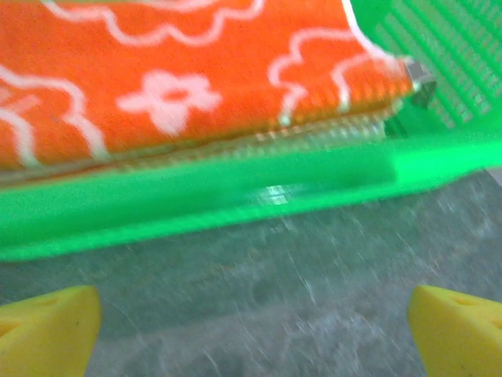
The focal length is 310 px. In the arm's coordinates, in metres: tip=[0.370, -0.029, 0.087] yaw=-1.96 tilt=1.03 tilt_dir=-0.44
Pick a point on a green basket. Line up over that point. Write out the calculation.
Green basket: at (197, 207)
Where the gripper would land: (243, 333)
Gap right in the image ≈ -0.019 m
Gap up in the image ≈ 0.022 m
Image right, in the arm's axes = (cos(yaw), sin(yaw)) = (cos(-1.96), sin(-1.96)) = (-0.379, -0.925)
Image up, in the arm's axes = (-sin(yaw), cos(yaw)) = (0.925, -0.379)
Move = gap right × image right + gap up × image up = -0.019 × (-0.379, -0.925) + 0.022 × (0.925, -0.379) = (0.028, 0.009) m
New position = tip + move = (0.370, -0.029) + (0.028, 0.009) = (0.398, -0.020) m
Distance to move = √(0.028² + 0.009²) = 0.029 m
Already lined up (within 0.02 m)? 0.029 ≥ 0.02, so no
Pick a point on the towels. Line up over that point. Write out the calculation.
Towels: at (181, 78)
Where the gripper would land: (243, 333)
Gap right in the image ≈ -0.039 m
Gap up in the image ≈ 0.120 m
Image right, in the arm's axes = (cos(yaw), sin(yaw)) = (cos(-1.96), sin(-1.96)) = (-0.379, -0.925)
Image up, in the arm's axes = (-sin(yaw), cos(yaw)) = (0.925, -0.379)
Move = gap right × image right + gap up × image up = -0.039 × (-0.379, -0.925) + 0.120 × (0.925, -0.379) = (0.126, -0.009) m
New position = tip + move = (0.370, -0.029) + (0.126, -0.009) = (0.496, -0.038) m
Distance to move = √(0.126² + (-0.009)²) = 0.126 m
Already lined up (within 0.02 m)? 0.126 ≥ 0.02, so no
